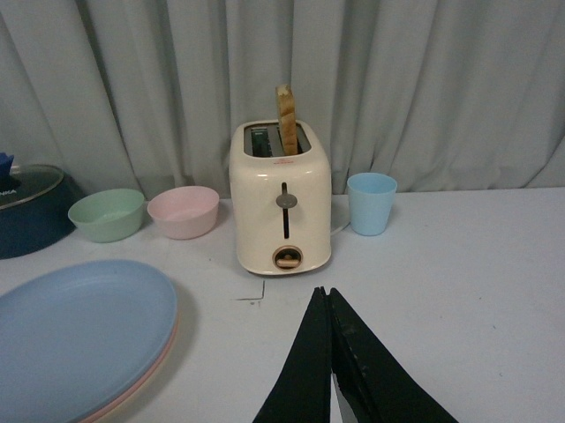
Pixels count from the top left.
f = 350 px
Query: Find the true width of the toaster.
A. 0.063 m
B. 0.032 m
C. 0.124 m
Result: C. 0.124 m
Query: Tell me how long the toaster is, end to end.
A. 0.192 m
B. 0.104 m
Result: A. 0.192 m
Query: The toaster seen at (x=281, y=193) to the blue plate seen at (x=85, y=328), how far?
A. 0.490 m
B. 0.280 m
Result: B. 0.280 m
